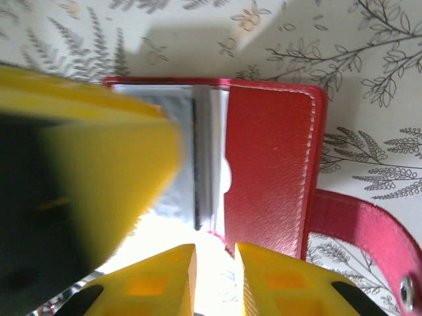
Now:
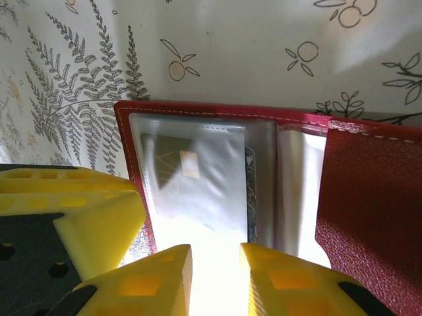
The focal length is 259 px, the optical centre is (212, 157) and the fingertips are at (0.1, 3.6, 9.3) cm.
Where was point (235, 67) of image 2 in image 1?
[190, 54]
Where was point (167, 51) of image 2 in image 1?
[147, 45]
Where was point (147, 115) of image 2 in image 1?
[128, 85]
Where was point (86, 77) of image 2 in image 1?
[80, 66]
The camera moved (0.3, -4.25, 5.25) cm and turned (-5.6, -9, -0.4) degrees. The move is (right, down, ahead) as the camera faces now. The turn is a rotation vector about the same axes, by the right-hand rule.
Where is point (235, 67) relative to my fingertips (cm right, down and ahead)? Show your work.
In image 1: (190, 54)
Lens distortion: small
With the camera's turn undone = (190, 54) rotated by (5.6, 9, 0.4) degrees = (232, 23)
Parallax in y = 23 - 67 = -44 px
Pixels from centre = 23 - 157 = -134 px
Depth = (focal length * move down - pixels from centre * move ahead) / parallax = (259 * (-4.25) - (-134) * 5.25) / (-44) = (-1100.75 - (-703.5)) / (-44) = -397.25 / (-44) = 9.0 cm
Right of the camera = (x - centre x) * depth / focal length = (235 - 212) * 9.0 / 259 = 0.8 cm
Down from the camera = (y - centre y) * depth / focal length = (67 - 157) * 9.0 / 259 = -3.1 cm
Offset = (right, down, depth) - fingertips = (0.8, -3.1, 9.0) - (0.1, 3.6, 9.3) = (0.7, -6.7, -0.3) cm
If I closed now, would that point be between the fingertips? no
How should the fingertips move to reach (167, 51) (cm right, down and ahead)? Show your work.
In image 1: (147, 45)
Lens distortion: small
With the camera's turn undone = (147, 45) rotated by (5.6, 9, 0.4) degrees = (188, 17)
Parallax in y = 17 - 51 = -34 px
Pixels from centre = 17 - 157 = -140 px
Depth = (focal length * move down - pixels from centre * move ahead) / parallax = (259 * (-4.25) - (-140) * 5.25) / (-34) = (-1100.75 - (-735)) / (-34) = -365.75 / (-34) = 10.8 cm
Right of the camera = (x - centre x) * depth / focal length = (167 - 212) * 10.8 / 259 = -1.9 cm
Down from the camera = (y - centre y) * depth / focal length = (51 - 157) * 10.8 / 259 = -4.4 cm
Offset = (right, down, depth) - fingertips = (-1.9, -4.4, 10.8) - (0.1, 3.6, 9.3) = (-2.0, -8.0, 1.5) cm
If I closed now, would that point be between the fingertips? no
